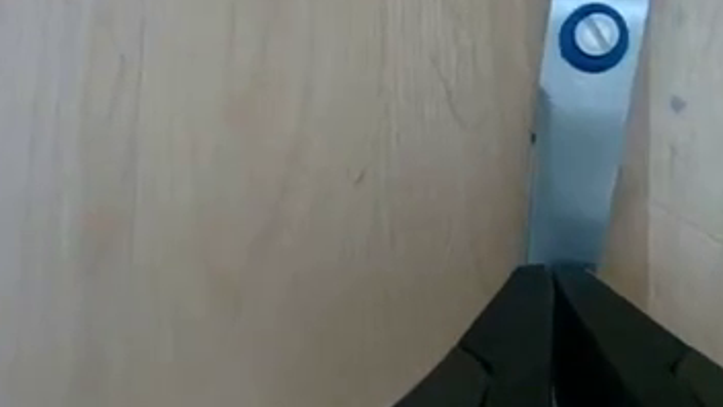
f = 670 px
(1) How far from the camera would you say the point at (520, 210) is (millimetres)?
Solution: 97
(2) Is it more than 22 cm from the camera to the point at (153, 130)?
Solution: No
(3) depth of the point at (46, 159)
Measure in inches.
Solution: 4.8
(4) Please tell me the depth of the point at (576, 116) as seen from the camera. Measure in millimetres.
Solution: 92
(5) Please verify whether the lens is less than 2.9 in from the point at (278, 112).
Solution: No
